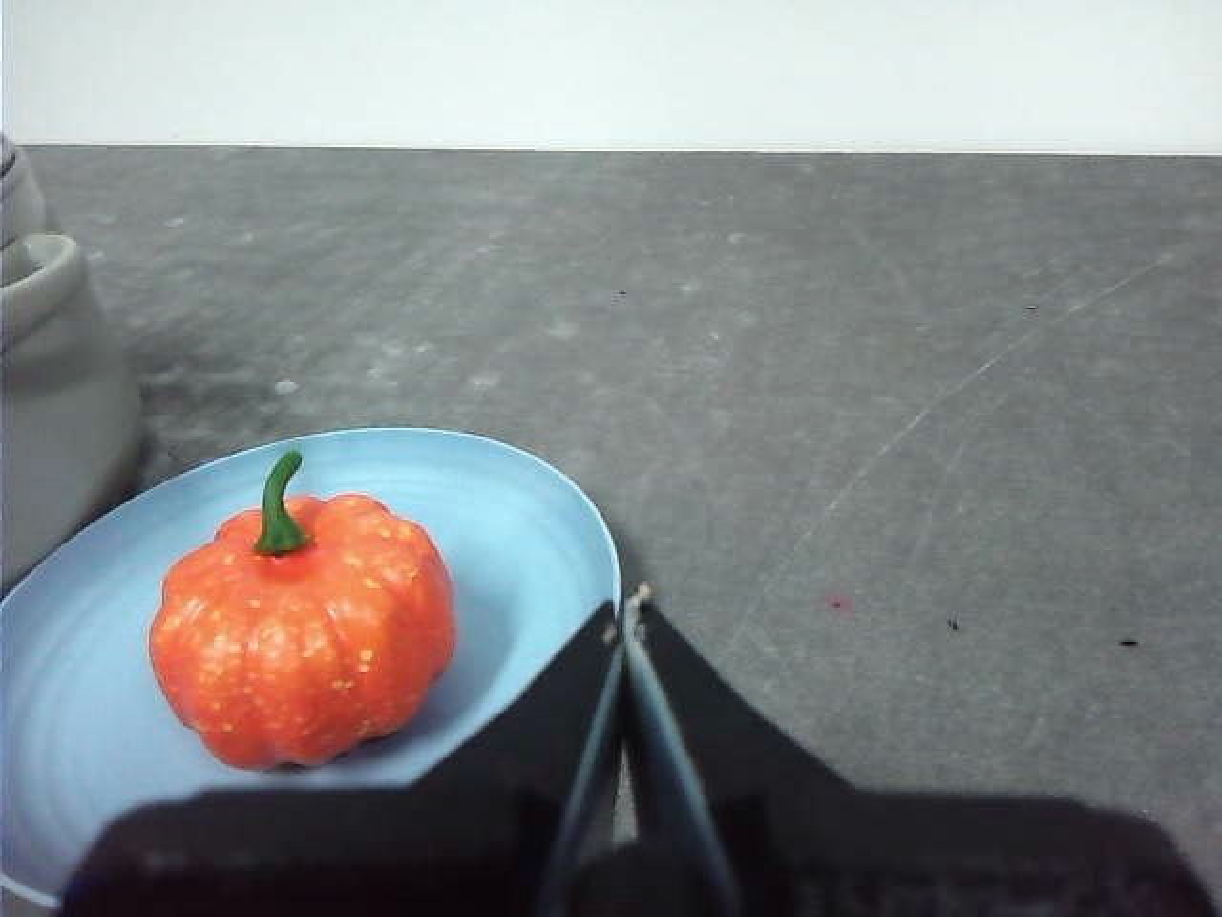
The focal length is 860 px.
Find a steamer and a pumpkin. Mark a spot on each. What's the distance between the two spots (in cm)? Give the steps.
Steamer: pixel (60, 404), depth ≈ 29.0 cm
Pumpkin: pixel (304, 623), depth ≈ 22.4 cm
Offset across the image ≈ 12.3 cm
Depth offset = 29.0 − 22.4 = 6.6 cm
Straight-line distance = √(offset across the image² + depth offset²) = √(12.3² + 6.6²) = 14.0 cm
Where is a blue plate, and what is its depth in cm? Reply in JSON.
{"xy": [516, 533], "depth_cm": 32.4}
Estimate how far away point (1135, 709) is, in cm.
25.3
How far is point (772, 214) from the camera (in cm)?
60.2
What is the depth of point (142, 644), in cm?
29.1
